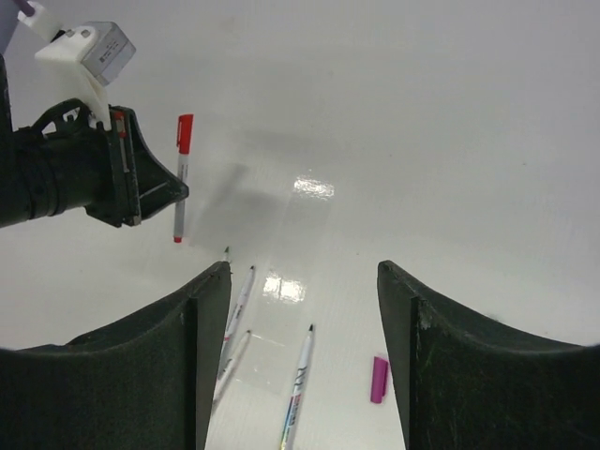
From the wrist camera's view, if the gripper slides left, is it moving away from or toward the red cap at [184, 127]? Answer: toward
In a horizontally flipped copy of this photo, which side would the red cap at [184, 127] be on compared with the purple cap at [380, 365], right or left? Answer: right
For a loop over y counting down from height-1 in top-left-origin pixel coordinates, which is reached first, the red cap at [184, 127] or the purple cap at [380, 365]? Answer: the purple cap
